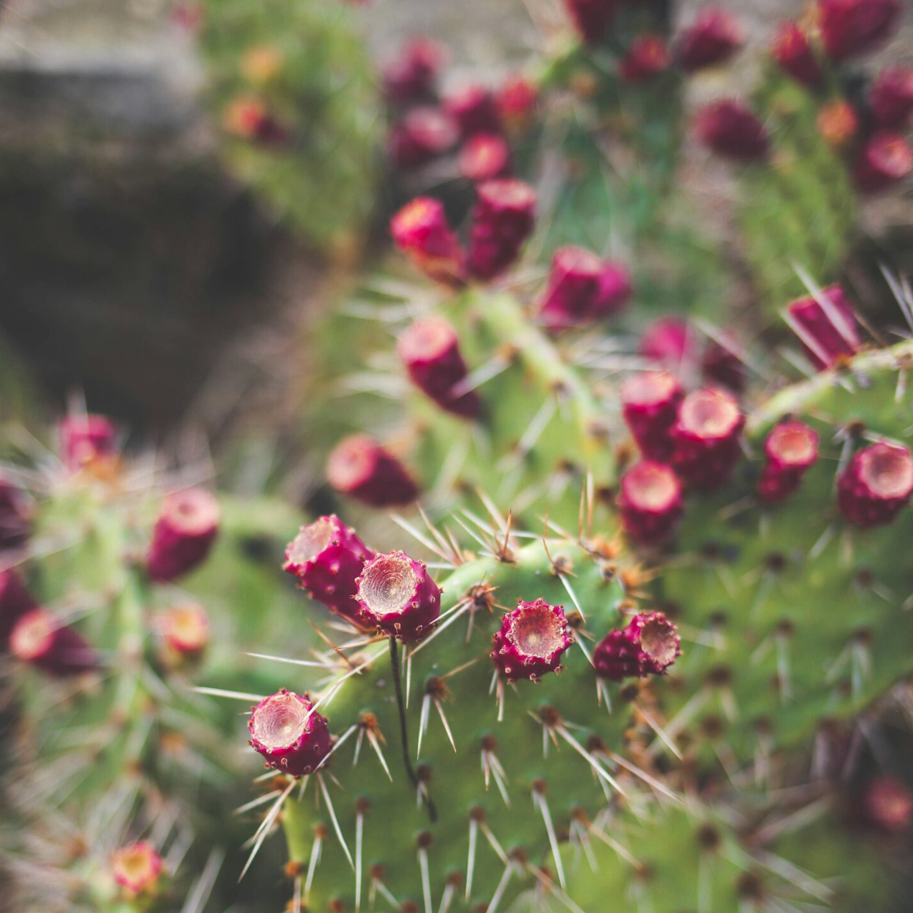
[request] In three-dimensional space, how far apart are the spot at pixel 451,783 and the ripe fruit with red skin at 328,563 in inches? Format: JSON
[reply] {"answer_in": 3.4}
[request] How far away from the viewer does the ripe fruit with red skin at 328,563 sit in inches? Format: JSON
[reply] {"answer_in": 14.8}
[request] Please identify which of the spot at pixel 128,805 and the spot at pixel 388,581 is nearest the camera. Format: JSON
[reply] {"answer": "spot at pixel 388,581"}
